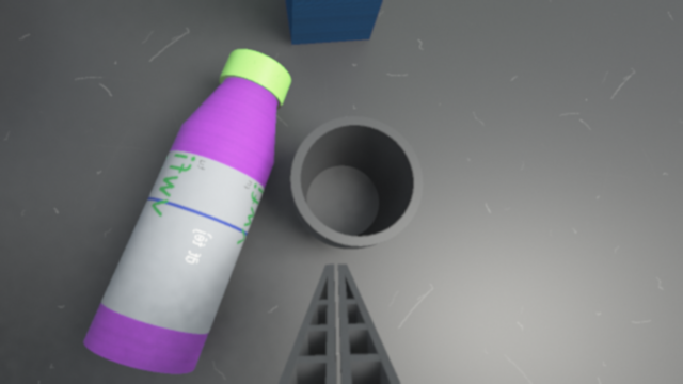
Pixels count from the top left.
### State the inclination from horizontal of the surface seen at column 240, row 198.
About 49°

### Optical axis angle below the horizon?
About 76°

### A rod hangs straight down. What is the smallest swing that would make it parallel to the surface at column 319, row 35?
About 0°

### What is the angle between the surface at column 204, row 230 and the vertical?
About 66°

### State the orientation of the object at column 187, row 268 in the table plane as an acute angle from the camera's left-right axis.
About 72°

